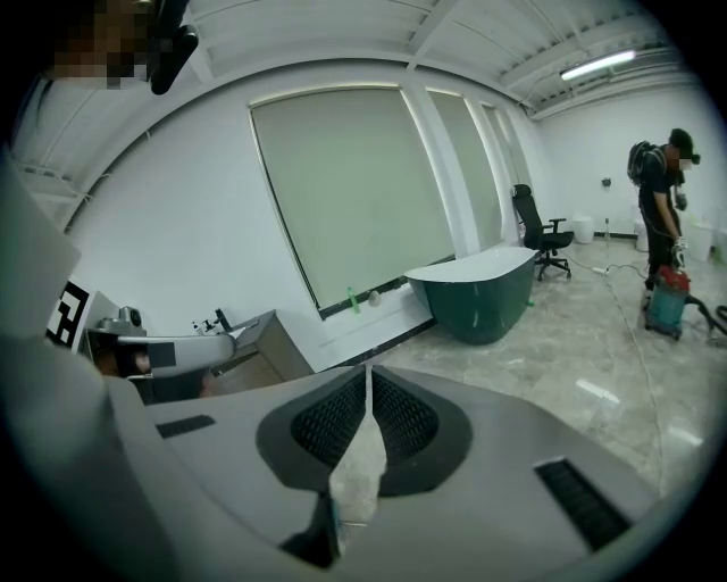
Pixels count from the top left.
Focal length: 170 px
the spot at (360,130) to the spot at (223,235) depth separation: 0.26 meters
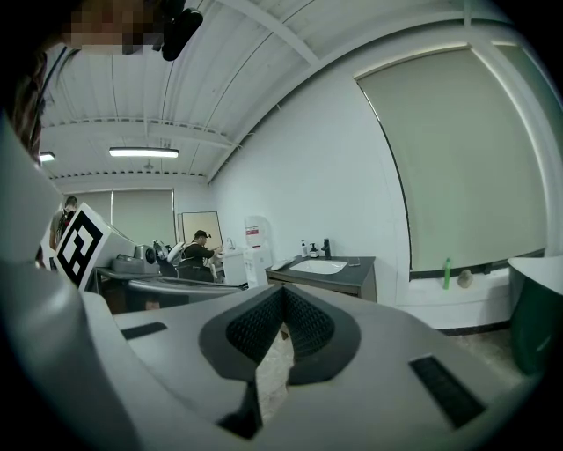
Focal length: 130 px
the spot at (275,240) to the spot at (306,178) depth separation: 0.41 meters
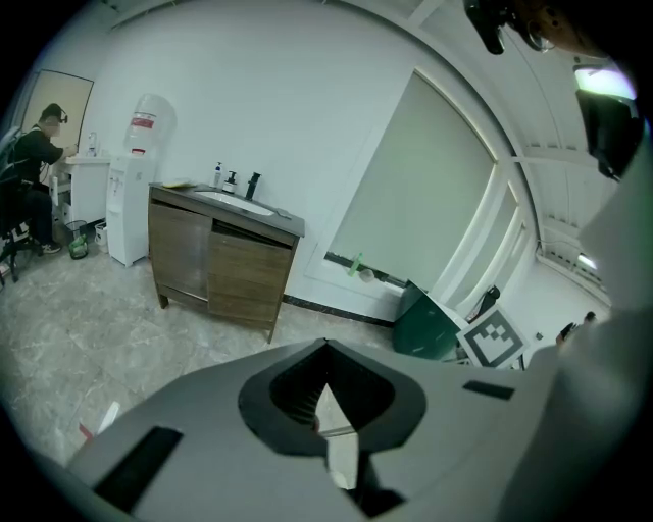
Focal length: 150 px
the spot at (381,296) to the spot at (232,185) depth separation: 0.63 meters
